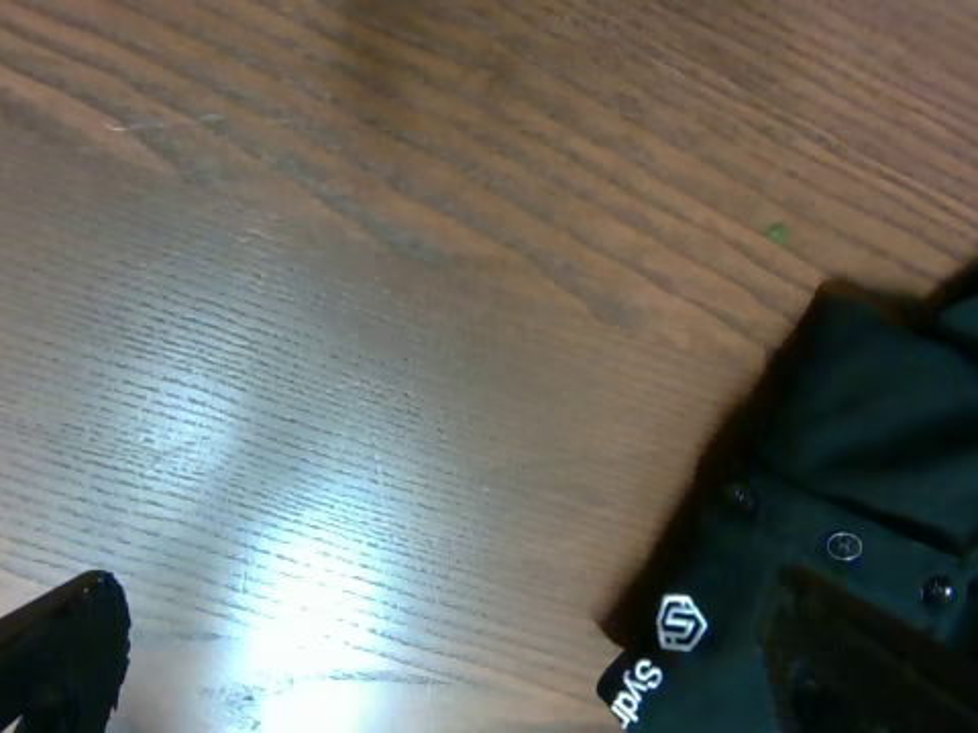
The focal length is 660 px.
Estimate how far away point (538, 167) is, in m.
0.243
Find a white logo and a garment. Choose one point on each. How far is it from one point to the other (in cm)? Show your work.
White logo: pixel (679, 622), depth ~ 26.9 cm
Garment: pixel (897, 489), depth ~ 26.0 cm
Gap in the image plane ~ 10.0 cm
Depth gap = 26.9 - 26.0 = 0.9 cm
Distance = sqrt(gap in the image plane**2 + depth gap**2) = sqrt(10.0**2 + 0.9**2) = 10.0 cm
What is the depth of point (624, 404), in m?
0.275
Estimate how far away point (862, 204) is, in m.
0.261
